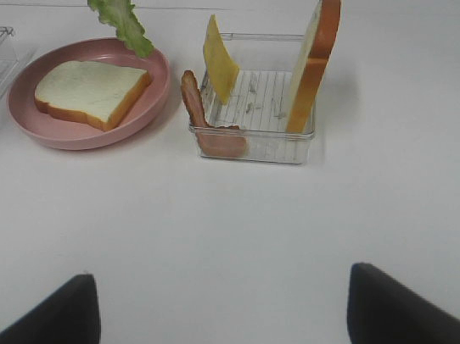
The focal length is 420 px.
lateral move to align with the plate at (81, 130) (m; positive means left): +0.156
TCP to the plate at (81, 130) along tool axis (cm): 41.0
